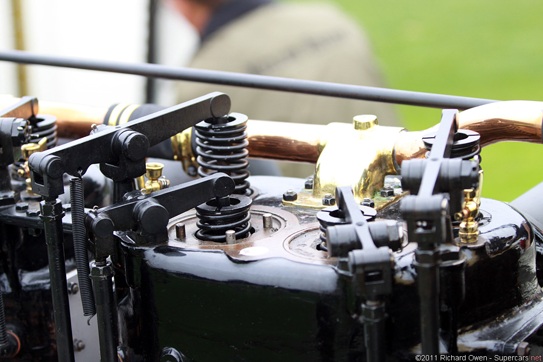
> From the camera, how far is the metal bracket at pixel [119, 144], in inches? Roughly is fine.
Maybe 36 inches.
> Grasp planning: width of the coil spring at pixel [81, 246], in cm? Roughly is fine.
About 1 centimeter, judging by the image.
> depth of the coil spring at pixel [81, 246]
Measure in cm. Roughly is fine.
Around 91 centimeters.
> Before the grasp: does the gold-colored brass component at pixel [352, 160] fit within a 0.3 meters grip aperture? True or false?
True.
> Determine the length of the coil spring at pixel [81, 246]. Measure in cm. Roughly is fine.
I'd guess 13 centimeters.
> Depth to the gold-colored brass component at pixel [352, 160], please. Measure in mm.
Its depth is about 1008 millimeters.
